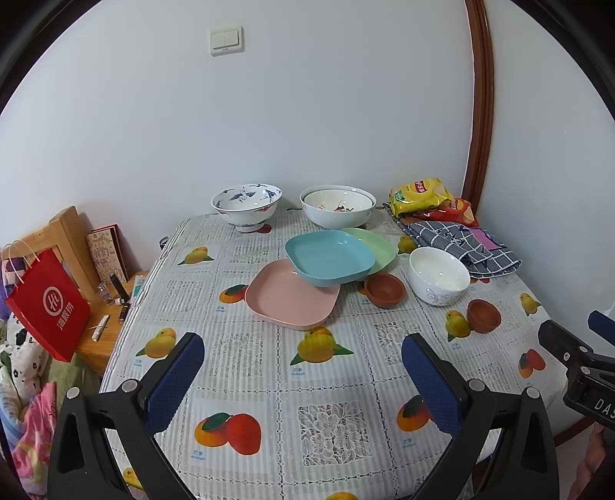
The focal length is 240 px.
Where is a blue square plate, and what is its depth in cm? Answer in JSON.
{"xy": [325, 257], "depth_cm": 42.3}
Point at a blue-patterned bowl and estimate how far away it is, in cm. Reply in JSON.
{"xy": [248, 210], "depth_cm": 49.8}
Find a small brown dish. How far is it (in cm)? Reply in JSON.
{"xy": [483, 315], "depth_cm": 32.9}
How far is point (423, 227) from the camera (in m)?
0.490
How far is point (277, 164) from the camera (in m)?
0.618
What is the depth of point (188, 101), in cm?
47.3
